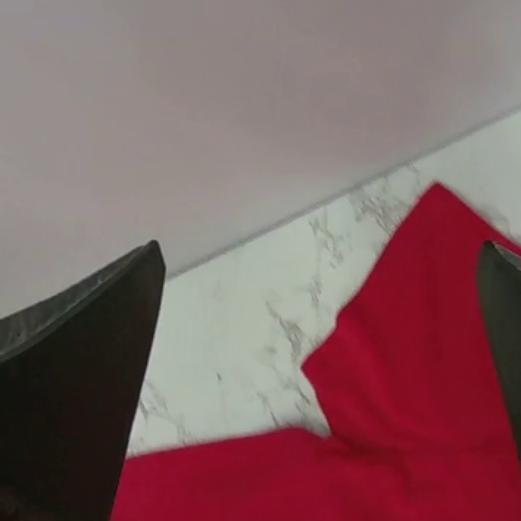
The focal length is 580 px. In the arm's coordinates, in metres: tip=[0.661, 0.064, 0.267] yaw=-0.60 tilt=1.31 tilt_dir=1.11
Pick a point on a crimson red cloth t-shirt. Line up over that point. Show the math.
Crimson red cloth t-shirt: pixel (418, 454)
Going straight down, the gripper lands at: (507, 353)
Offset right in the image ≈ -0.061 m
Offset up in the image ≈ -0.055 m
Image right, in the arm's axes = (cos(yaw), sin(yaw)) = (cos(-0.60), sin(-0.60)) = (0.825, -0.565)
Image up, in the arm's axes = (-sin(yaw), cos(yaw)) = (0.565, 0.825)
Move = offset right * image right + offset up * image up = -0.061 * (0.825, -0.565) + (-0.055) * (0.565, 0.825) = (-0.081, -0.011) m
New position = tip + move = (0.661, 0.064) + (-0.081, -0.011) = (0.580, 0.053) m
Distance to move = sqrt((-0.081)^2 + (-0.011)^2) = 0.082 m
Lined up before moving (within 0.02 m)? 0.082 >= 0.02, so no
